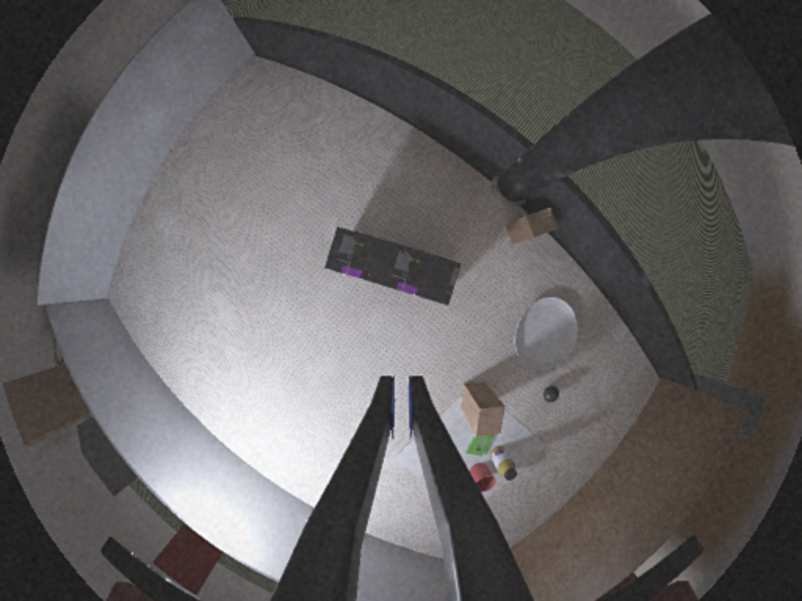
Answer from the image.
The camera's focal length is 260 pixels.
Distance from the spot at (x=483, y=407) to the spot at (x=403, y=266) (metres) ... 0.29
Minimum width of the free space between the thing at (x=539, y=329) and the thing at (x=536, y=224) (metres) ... 0.14
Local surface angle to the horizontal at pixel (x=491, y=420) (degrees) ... 0
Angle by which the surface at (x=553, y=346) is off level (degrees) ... 0
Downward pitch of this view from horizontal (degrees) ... 86
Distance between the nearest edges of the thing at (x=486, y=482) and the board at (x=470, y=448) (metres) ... 0.03
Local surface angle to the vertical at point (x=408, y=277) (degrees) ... 90
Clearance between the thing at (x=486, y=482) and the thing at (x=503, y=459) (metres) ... 0.02
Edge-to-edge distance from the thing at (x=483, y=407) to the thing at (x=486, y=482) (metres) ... 0.17
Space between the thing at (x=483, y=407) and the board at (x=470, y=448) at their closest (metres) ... 0.07
